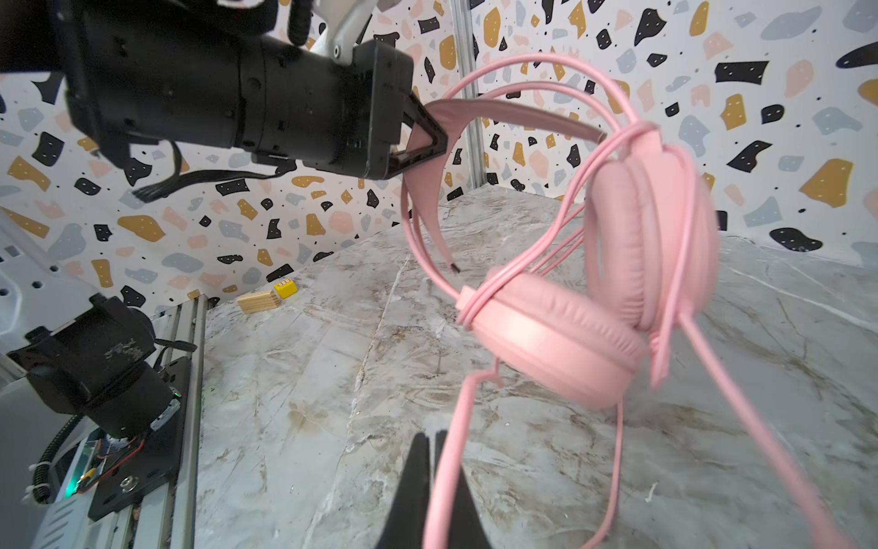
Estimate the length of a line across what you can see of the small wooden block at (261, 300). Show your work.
Physical size ≈ 6.8 cm
Edges: (239, 306), (279, 297)
Size in pixels = √((279 - 239)² + (306 - 297)²) = 41 px
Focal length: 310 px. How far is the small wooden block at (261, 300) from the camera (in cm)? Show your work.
Distance from the camera = focal length · physical size / size in pixels = 310 · 6.8 / 41 = 51.4 cm
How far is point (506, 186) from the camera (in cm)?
84.1
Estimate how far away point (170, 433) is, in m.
0.341
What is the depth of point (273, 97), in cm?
15.4
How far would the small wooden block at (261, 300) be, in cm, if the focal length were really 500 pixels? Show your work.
Distance from the camera = focal length · physical size / size in pixels = 500 · 6.8 / 41 = 82.9 cm
